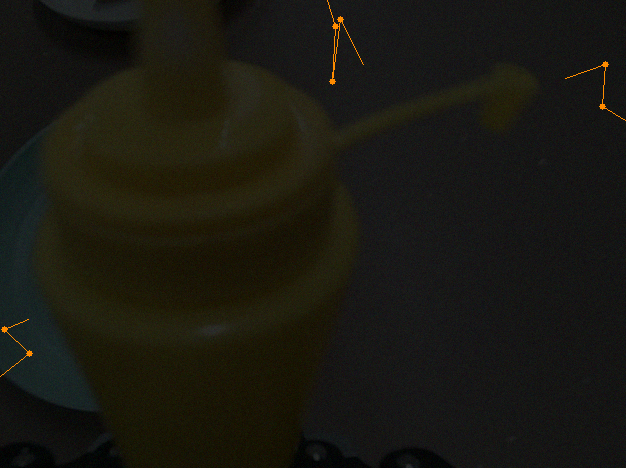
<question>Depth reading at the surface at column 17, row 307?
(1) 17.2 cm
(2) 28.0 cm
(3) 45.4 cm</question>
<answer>(2)</answer>
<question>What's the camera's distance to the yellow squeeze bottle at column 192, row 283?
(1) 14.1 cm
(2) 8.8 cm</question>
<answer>(2)</answer>
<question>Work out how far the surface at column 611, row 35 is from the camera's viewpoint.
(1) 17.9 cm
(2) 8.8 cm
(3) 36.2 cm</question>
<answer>(3)</answer>
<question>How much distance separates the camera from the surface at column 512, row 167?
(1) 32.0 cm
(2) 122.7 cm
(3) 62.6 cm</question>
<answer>(1)</answer>
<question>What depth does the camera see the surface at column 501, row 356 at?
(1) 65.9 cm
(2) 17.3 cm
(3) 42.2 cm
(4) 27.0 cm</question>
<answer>(4)</answer>
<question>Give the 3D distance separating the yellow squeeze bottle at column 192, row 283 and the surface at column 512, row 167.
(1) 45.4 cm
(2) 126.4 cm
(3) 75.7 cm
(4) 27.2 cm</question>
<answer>(4)</answer>
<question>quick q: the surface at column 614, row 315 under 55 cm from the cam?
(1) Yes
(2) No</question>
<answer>(1)</answer>
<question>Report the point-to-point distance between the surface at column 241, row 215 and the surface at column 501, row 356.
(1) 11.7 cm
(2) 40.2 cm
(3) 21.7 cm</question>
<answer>(3)</answer>
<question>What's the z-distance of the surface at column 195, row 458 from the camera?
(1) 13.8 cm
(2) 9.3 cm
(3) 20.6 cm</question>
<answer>(2)</answer>
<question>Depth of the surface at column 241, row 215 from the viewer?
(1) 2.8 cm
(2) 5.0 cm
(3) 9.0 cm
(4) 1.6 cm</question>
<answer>(3)</answer>
